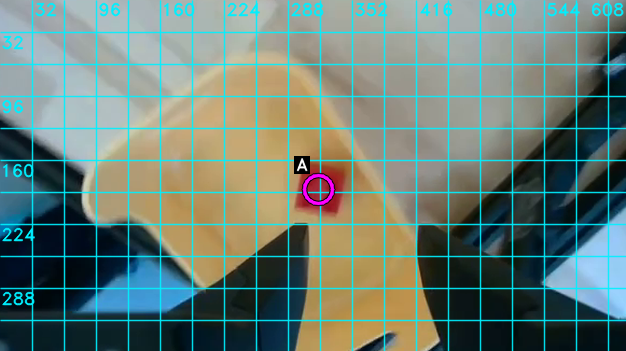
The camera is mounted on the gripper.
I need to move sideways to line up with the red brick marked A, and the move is 0.021 m left.
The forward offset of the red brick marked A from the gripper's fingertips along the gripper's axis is 0.135 m.
